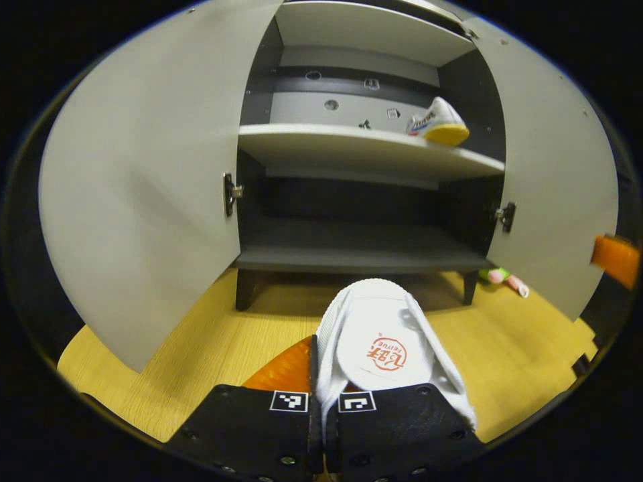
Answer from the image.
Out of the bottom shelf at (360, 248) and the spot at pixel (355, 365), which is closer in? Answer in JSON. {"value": "spot at pixel (355, 365)"}
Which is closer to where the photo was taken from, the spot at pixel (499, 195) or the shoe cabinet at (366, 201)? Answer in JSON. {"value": "spot at pixel (499, 195)"}
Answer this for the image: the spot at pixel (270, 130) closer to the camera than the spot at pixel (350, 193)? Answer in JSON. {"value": true}
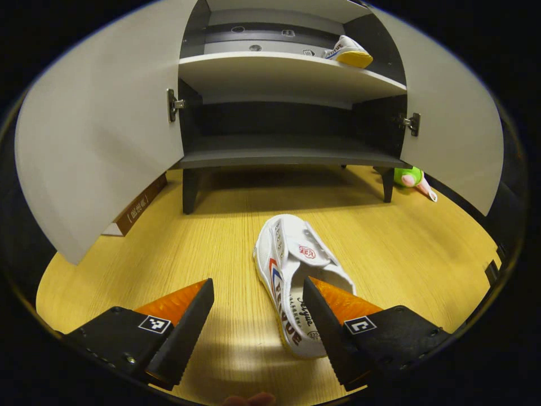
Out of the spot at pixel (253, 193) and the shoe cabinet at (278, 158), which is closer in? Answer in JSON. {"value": "shoe cabinet at (278, 158)"}
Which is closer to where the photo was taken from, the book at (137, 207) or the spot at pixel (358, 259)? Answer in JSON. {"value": "spot at pixel (358, 259)"}
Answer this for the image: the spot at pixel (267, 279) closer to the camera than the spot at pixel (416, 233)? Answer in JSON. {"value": true}
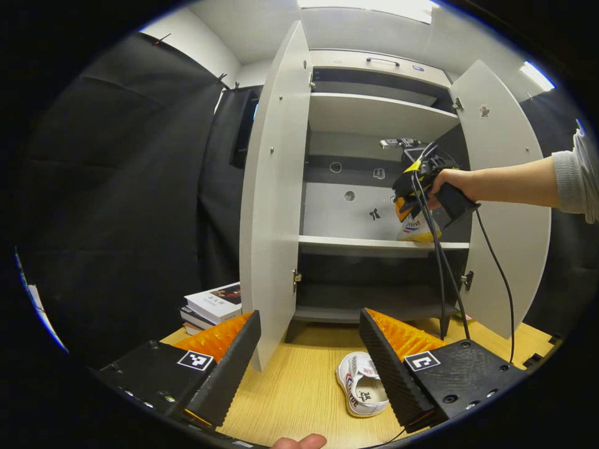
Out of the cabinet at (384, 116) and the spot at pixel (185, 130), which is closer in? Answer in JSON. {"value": "cabinet at (384, 116)"}
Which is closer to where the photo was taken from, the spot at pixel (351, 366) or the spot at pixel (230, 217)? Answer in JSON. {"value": "spot at pixel (351, 366)"}
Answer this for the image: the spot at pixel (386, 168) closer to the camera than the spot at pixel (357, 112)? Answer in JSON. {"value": false}
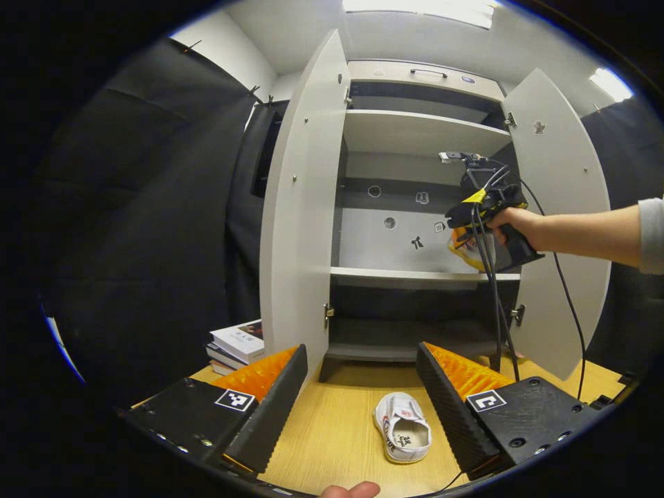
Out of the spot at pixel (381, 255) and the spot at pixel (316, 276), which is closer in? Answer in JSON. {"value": "spot at pixel (316, 276)"}
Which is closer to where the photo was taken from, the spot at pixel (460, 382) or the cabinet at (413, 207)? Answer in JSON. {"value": "spot at pixel (460, 382)"}
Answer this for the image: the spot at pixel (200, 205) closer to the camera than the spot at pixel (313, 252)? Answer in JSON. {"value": false}
